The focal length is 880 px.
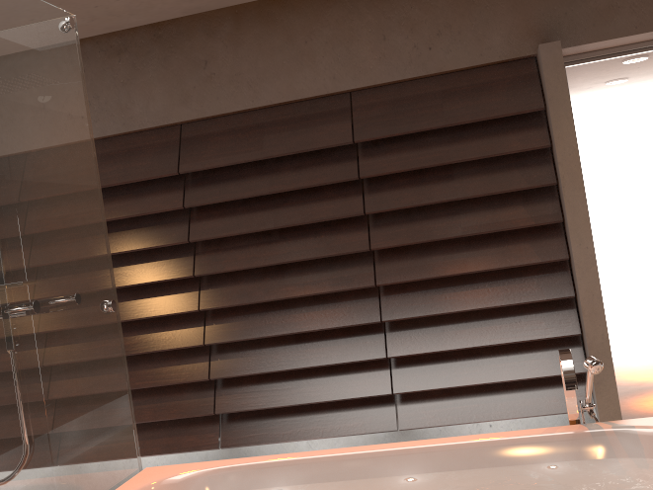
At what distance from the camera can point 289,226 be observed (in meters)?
4.67

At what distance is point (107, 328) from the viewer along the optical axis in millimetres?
3123

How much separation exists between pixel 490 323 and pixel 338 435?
99 cm

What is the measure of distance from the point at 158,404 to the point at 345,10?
7.82 feet

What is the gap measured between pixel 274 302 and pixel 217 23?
1563 mm

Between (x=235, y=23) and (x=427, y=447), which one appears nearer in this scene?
(x=427, y=447)

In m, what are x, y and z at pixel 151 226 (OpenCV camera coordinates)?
(-0.98, -0.10, 4.87)

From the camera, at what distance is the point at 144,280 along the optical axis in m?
4.83

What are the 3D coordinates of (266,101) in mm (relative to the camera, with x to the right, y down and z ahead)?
(-327, -781, 4730)

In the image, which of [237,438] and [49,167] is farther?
[237,438]

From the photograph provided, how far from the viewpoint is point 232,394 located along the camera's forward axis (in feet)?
15.7

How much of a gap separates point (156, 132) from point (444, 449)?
2.75 m

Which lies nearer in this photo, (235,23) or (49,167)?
(49,167)

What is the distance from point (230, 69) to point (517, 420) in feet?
7.94

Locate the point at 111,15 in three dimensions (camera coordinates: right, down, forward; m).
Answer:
(-1.08, -1.15, 4.32)

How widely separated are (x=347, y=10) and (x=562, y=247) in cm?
167

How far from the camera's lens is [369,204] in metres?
4.58

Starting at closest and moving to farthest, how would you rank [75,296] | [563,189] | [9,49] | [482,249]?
[9,49]
[75,296]
[563,189]
[482,249]

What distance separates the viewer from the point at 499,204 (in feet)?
14.8

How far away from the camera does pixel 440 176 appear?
4.55m

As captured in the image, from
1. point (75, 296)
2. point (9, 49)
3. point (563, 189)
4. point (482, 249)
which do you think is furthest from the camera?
point (482, 249)

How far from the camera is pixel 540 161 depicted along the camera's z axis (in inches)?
175

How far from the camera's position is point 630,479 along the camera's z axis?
100 inches
